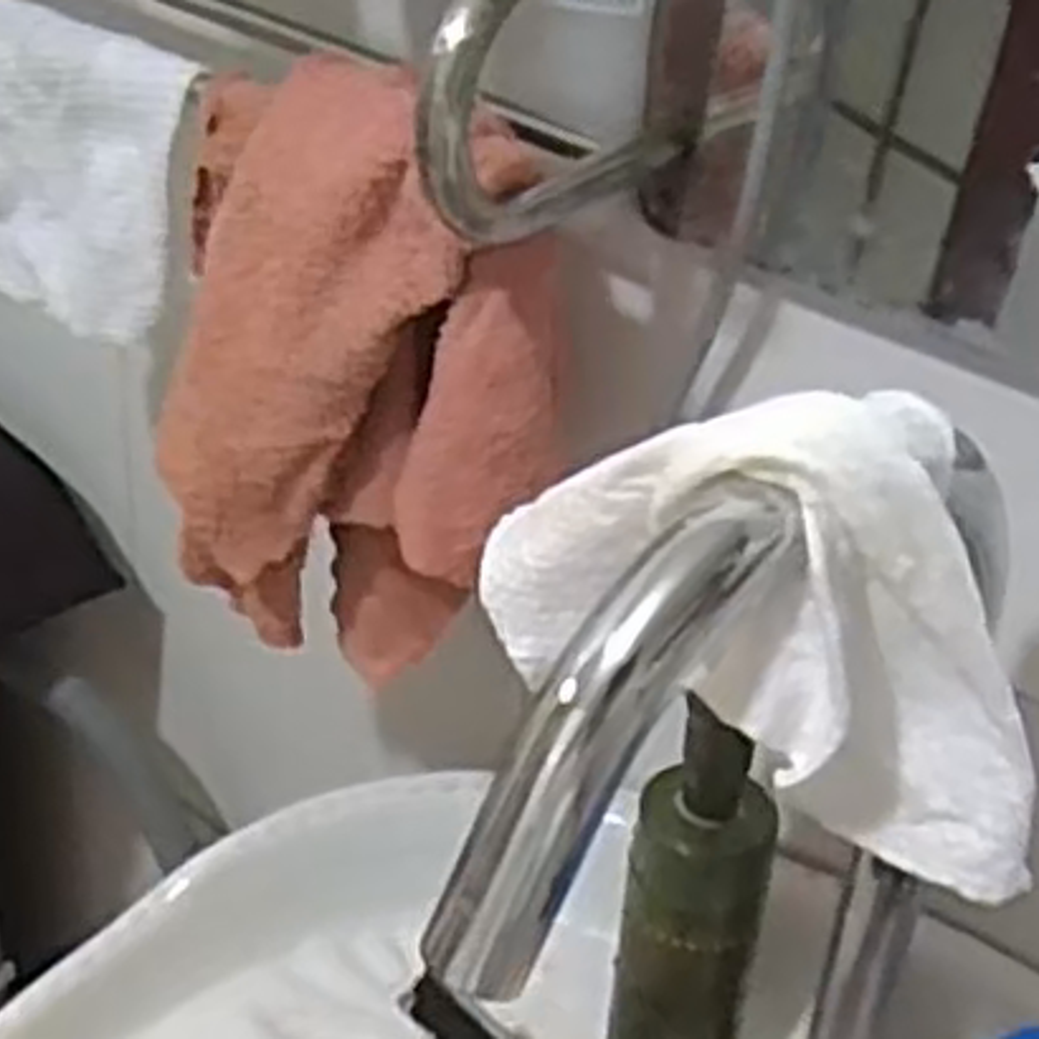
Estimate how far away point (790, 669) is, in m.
0.335
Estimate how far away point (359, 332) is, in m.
0.493
